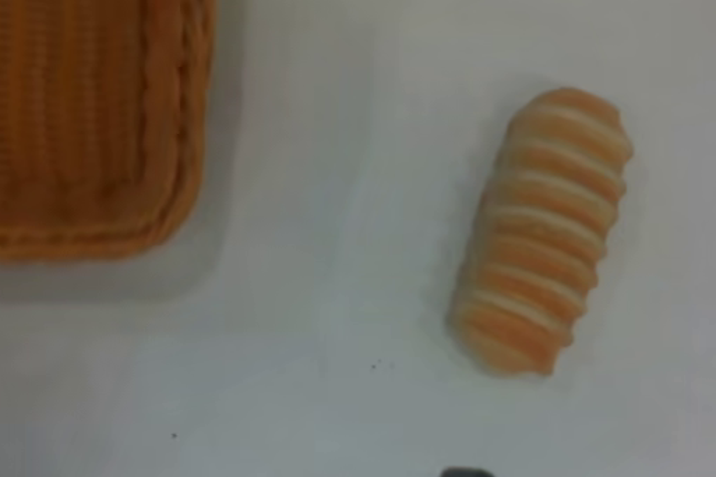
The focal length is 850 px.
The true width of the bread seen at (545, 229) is 63 mm.
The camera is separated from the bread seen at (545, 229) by 394 mm.
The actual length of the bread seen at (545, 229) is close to 146 mm.
